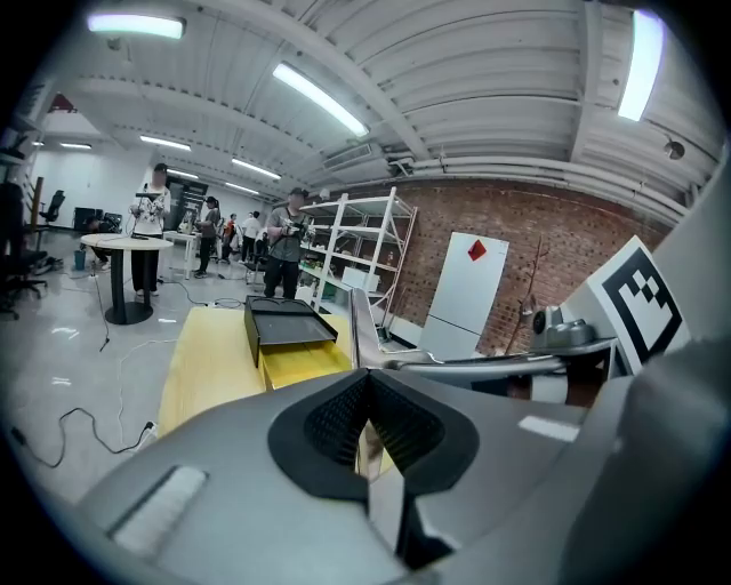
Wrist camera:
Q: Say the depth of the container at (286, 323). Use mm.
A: approximately 905 mm
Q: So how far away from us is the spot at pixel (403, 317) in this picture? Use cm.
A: approximately 530.0 cm
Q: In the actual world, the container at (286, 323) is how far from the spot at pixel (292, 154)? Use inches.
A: approximately 347.5 in
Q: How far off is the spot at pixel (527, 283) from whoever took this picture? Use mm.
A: approximately 3332 mm
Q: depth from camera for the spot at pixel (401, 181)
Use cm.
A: approximately 554.1 cm
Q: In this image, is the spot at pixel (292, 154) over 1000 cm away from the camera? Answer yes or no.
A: no
